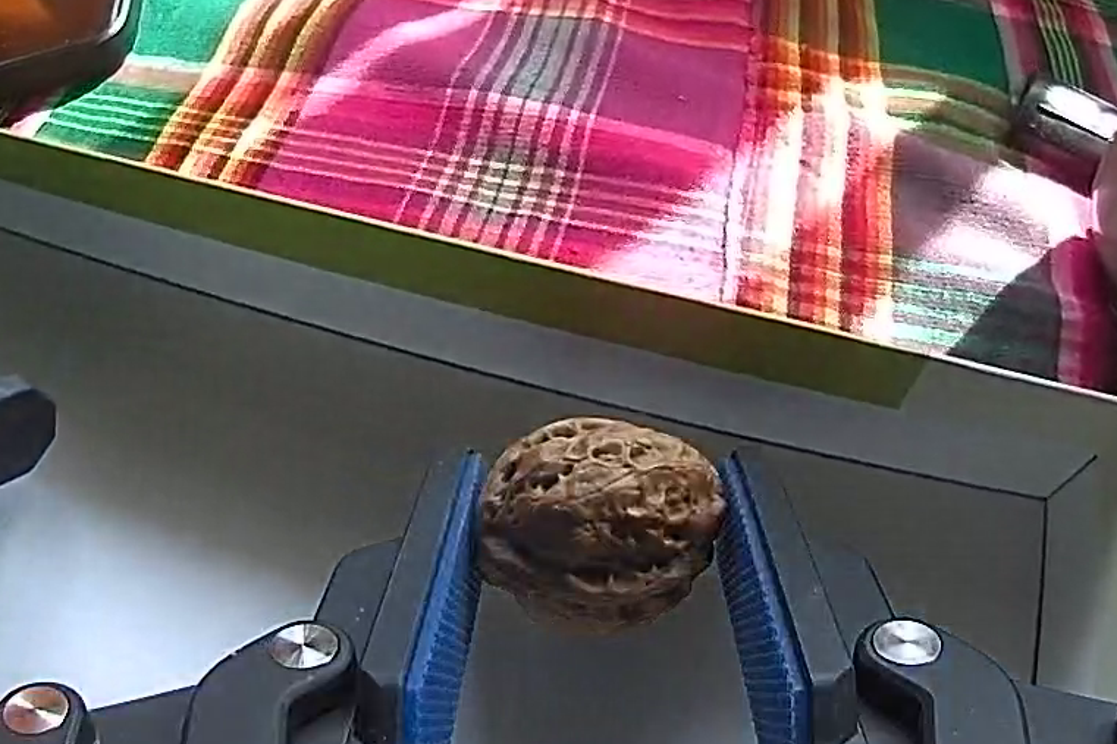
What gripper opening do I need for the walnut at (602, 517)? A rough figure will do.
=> Approximately 3 cm.
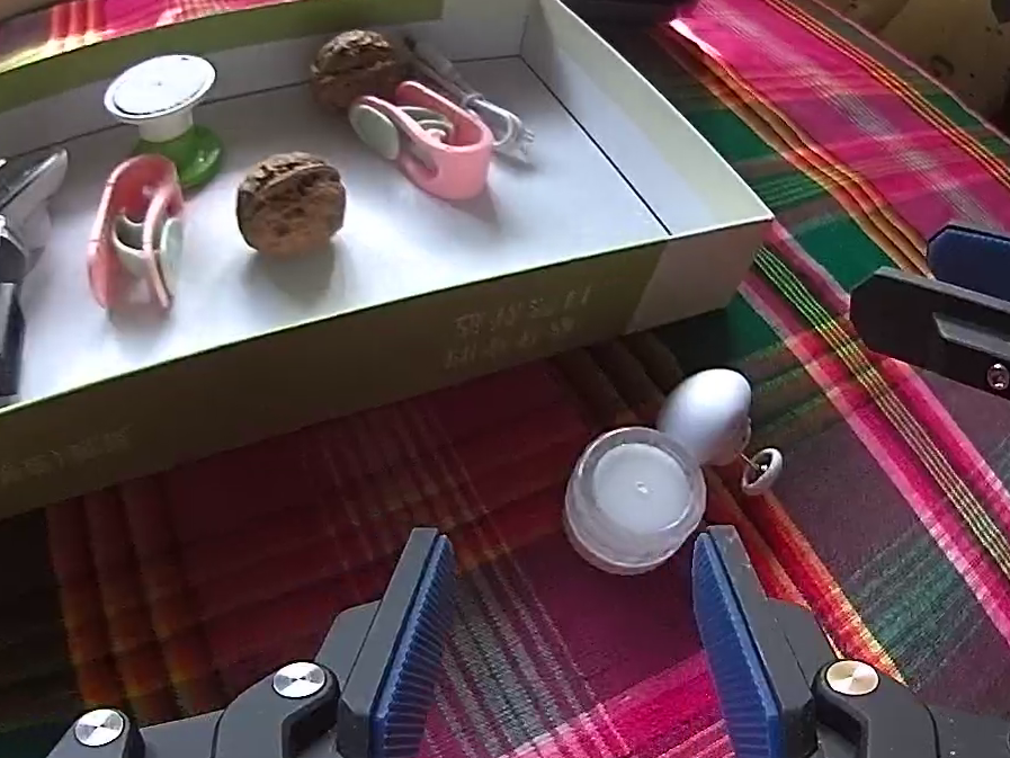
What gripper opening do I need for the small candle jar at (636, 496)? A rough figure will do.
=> Approximately 3 cm.
